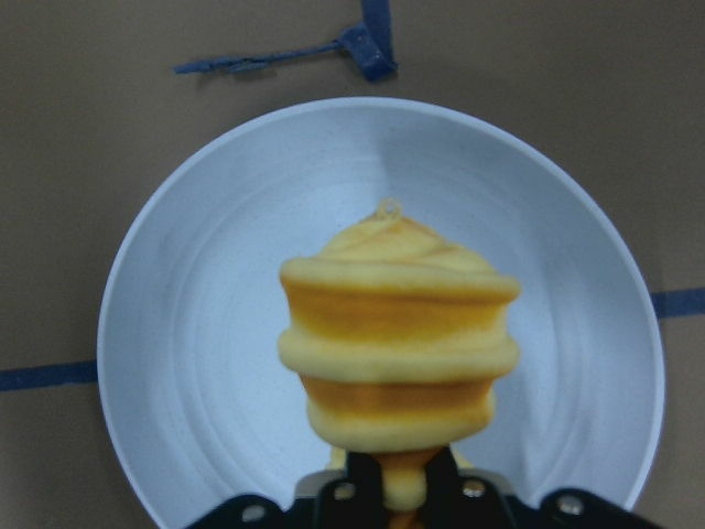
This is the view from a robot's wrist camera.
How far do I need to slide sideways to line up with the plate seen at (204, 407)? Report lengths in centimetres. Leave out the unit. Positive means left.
+7.5
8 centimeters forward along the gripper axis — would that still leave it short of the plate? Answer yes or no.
No.
